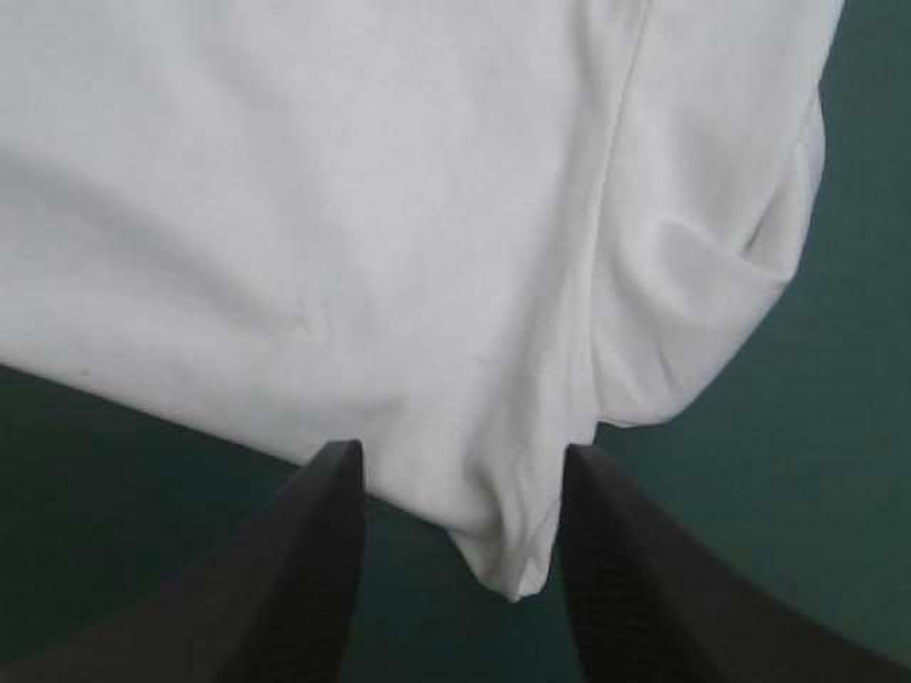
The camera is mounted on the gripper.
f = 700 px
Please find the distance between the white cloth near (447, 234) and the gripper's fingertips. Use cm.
14.5 centimeters
